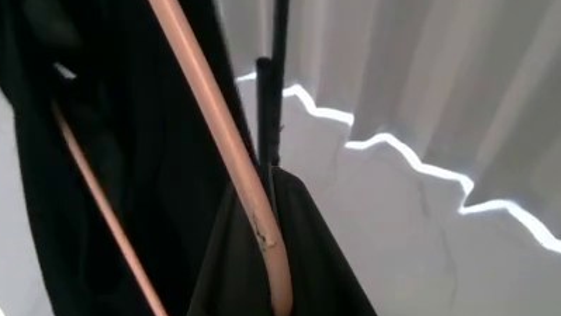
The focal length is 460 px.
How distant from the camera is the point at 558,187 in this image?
120.9 centimetres

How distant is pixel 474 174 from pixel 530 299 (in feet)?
1.160

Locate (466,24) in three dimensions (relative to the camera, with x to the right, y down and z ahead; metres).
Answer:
(0.408, -0.296, 1.099)

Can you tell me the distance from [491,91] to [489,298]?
1.750ft

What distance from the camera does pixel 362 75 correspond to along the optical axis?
1353 millimetres

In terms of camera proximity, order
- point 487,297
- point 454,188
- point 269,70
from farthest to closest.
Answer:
1. point 454,188
2. point 487,297
3. point 269,70

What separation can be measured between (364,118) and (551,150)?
494mm

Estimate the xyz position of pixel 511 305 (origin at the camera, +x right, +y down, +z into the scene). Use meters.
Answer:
(0.593, 0.385, 1.229)

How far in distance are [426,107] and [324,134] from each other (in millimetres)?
365

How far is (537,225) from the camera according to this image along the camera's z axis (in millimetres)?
1317

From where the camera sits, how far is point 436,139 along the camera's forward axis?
1359 millimetres

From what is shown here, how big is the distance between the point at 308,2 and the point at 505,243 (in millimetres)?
871

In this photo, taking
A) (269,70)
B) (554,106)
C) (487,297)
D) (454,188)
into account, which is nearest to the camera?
(269,70)

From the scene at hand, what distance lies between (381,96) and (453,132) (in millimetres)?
221

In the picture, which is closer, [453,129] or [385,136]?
[453,129]

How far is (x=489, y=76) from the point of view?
1141mm

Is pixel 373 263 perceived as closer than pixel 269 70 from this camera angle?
No

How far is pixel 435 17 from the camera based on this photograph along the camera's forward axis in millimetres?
1135

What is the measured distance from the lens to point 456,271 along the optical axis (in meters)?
1.285

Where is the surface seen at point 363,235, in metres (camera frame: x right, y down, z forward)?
(0.236, 0.226, 1.354)

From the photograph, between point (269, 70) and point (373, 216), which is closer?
point (269, 70)

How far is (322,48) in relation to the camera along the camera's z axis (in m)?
1.415

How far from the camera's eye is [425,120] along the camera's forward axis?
1.345m
